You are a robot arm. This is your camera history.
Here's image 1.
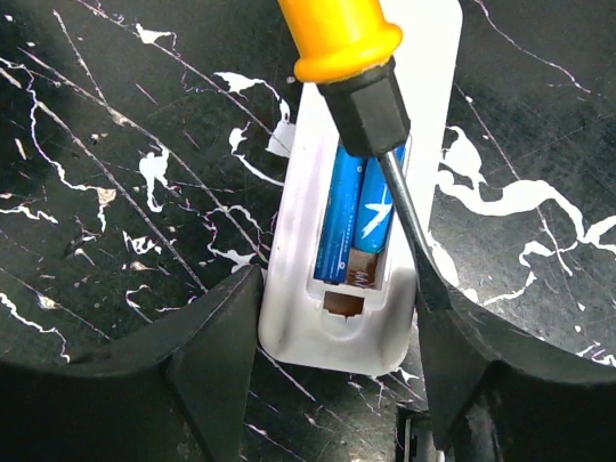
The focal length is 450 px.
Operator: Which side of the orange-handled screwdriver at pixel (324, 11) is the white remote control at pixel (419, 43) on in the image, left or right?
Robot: Right
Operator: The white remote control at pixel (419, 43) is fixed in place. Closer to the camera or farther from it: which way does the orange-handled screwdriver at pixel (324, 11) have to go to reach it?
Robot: Farther
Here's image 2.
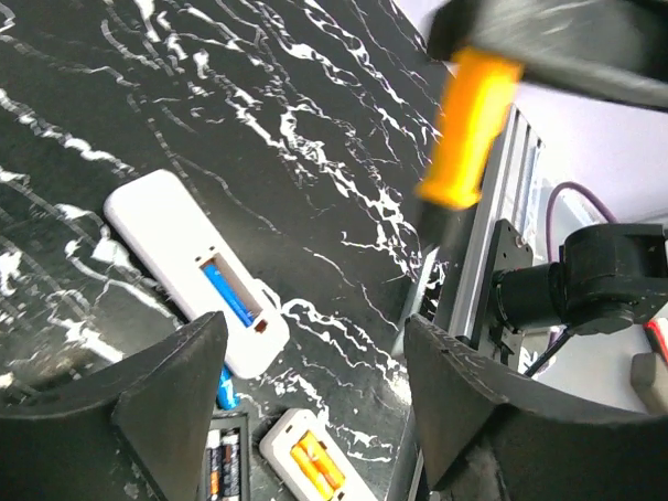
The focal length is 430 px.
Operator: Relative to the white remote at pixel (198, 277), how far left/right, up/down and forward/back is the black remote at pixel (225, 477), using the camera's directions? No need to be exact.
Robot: Right: 16 mm, down: 112 mm, back: 4 mm
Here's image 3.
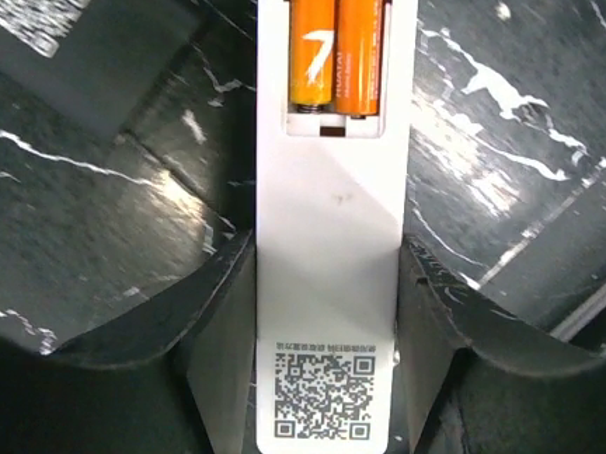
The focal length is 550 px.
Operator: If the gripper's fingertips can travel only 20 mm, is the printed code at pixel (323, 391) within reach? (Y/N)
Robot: N
